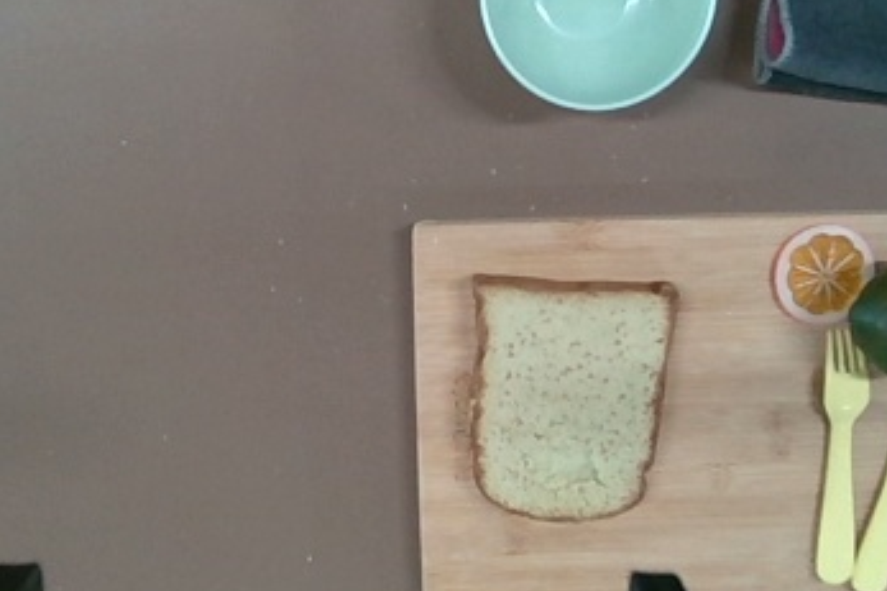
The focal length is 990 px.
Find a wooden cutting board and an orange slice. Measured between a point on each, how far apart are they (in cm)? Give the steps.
Wooden cutting board: at (724, 518), depth ≈ 59.5 cm
Orange slice: at (826, 262), depth ≈ 55.8 cm
Gap across the image ≈ 16.2 cm
Depth gap = 59.5 - 55.8 = 3.7 cm
Straight-line distance = √(gap across the image² + depth gap²) = √(16.2² + 3.7²) = 16.6 cm
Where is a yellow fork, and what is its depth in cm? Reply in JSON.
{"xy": [844, 359], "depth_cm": 56.5}
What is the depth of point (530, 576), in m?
0.605
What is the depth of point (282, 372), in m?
0.597
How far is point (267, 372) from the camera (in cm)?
59.7
